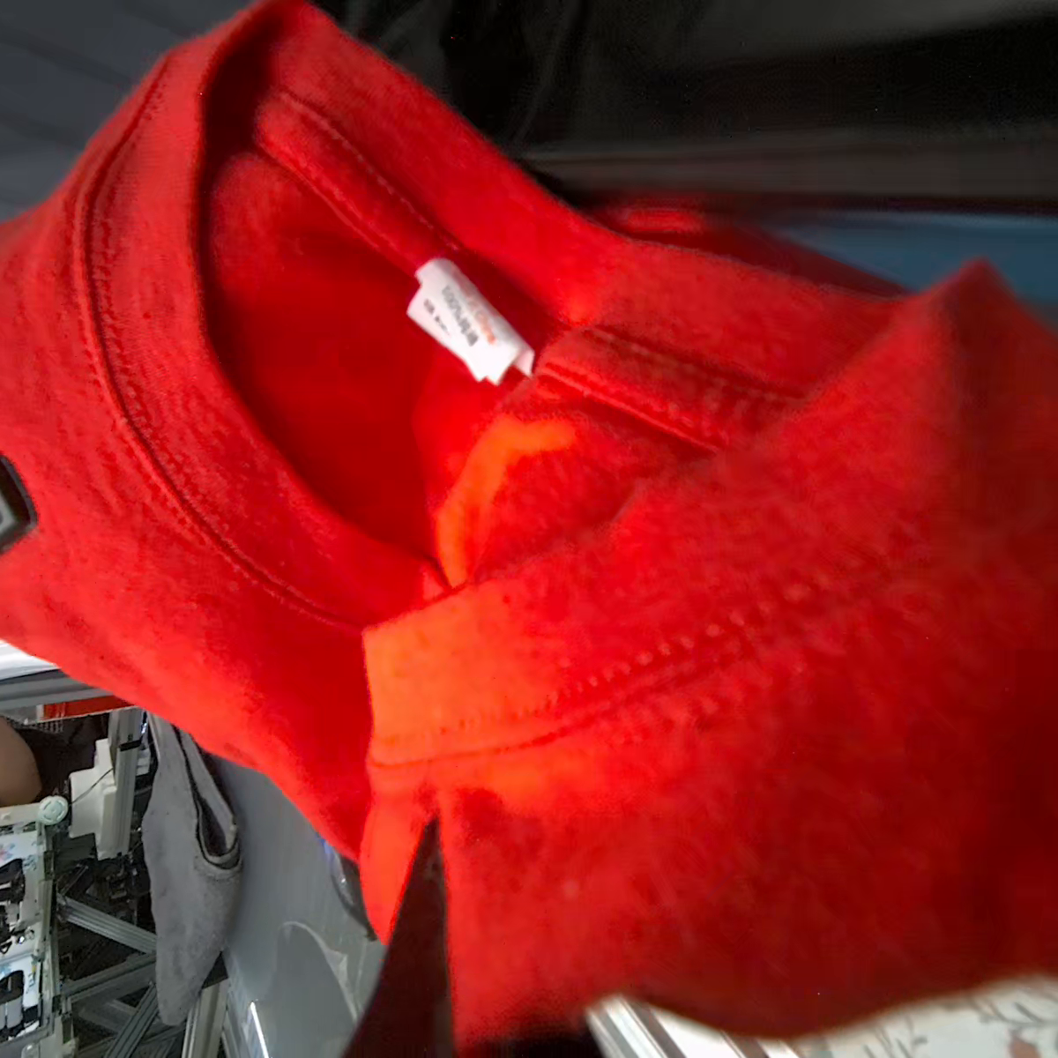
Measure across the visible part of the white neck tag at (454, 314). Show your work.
Actual size ~ 2.9 cm
Edge pixels: (416, 273), (506, 372)
Size in pixels = sqrt((506 - 416)**2 + (372 - 273)**2) = 134 px
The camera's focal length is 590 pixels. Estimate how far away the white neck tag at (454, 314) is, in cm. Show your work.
Depth = focal length * actual size / size in pixels = 590 * 2.9 / 134 = 12.8 cm
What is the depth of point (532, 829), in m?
0.085
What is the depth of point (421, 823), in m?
0.094
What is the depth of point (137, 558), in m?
0.122
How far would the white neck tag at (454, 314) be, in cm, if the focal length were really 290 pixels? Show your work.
Depth = focal length * actual size / size in pixels = 290 * 2.9 / 134 = 6.3 cm
